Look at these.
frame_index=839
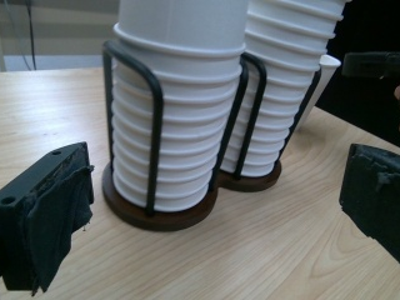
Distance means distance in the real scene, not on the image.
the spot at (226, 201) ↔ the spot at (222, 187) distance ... 2.0 centimeters
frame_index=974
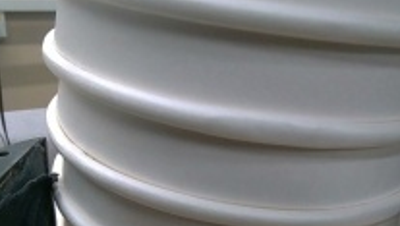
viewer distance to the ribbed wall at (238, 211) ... 5.7 centimeters
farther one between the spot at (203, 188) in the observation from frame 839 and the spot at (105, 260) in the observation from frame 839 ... The spot at (203, 188) in the observation from frame 839
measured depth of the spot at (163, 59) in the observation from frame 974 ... 5.5 centimeters
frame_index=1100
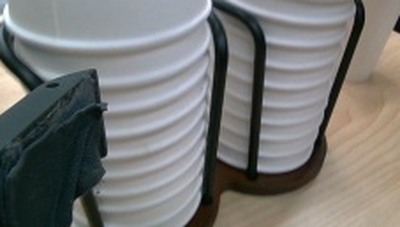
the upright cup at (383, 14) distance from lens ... 32.3 centimeters
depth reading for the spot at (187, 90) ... 17.2 centimeters
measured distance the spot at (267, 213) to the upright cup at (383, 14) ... 20.8 centimeters
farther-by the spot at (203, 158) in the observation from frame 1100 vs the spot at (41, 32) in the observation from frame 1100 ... 7.8 centimeters
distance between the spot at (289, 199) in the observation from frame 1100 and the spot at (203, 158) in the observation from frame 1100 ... 8.0 centimeters
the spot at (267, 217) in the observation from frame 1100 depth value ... 25.3 centimeters
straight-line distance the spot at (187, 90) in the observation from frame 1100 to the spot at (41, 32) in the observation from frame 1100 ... 6.2 centimeters
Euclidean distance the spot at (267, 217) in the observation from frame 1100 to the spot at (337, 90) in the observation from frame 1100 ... 9.9 centimeters
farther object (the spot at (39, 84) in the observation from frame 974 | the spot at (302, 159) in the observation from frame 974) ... The spot at (39, 84) in the observation from frame 974
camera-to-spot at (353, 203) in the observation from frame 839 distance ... 9.0 centimeters
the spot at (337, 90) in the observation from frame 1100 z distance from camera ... 25.9 centimeters
